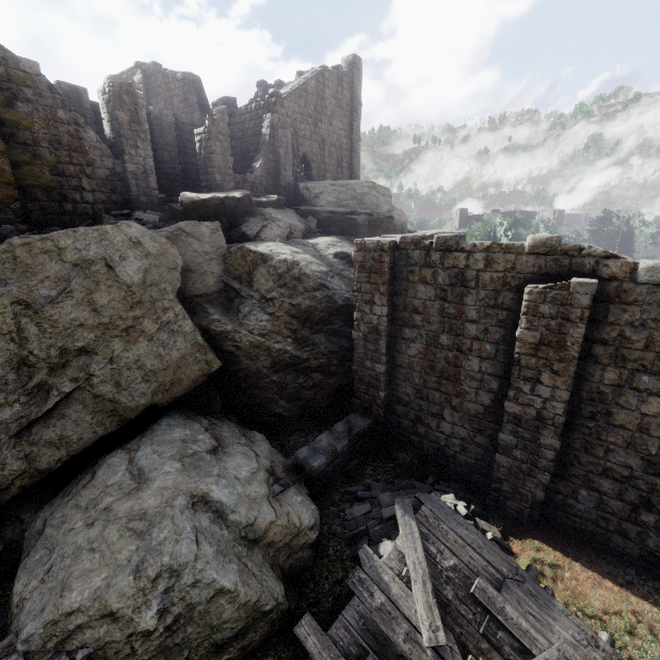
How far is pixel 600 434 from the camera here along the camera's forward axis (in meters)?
8.07

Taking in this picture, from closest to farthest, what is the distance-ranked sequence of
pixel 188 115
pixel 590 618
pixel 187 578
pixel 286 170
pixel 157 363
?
1. pixel 187 578
2. pixel 590 618
3. pixel 157 363
4. pixel 286 170
5. pixel 188 115

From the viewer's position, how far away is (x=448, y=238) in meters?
9.19

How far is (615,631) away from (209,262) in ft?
50.0

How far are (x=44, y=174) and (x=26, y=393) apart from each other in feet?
29.6

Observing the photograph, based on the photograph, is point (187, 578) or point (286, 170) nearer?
point (187, 578)

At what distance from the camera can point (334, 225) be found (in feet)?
68.8

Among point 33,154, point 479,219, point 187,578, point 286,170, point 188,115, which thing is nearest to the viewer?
point 187,578

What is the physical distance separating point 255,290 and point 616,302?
10901mm

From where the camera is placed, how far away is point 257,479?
8.74m

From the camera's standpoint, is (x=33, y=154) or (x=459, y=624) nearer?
(x=459, y=624)

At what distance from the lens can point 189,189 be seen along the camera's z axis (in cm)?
2323

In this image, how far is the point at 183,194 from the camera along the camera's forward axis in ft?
48.3

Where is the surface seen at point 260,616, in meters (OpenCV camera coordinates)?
(-1.28, 5.30, 6.26)

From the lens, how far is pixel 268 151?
864 inches

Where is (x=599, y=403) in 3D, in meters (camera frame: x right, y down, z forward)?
(6.34, 1.73, 7.93)

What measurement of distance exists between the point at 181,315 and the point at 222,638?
8770 mm

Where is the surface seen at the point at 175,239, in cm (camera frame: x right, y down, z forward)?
(-586, -343, 1304)

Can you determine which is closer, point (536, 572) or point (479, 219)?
point (536, 572)

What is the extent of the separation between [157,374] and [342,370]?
20.9 feet

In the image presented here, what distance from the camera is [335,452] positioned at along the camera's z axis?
10.3m

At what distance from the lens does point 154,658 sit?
18.1 feet

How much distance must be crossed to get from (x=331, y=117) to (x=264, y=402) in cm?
2366
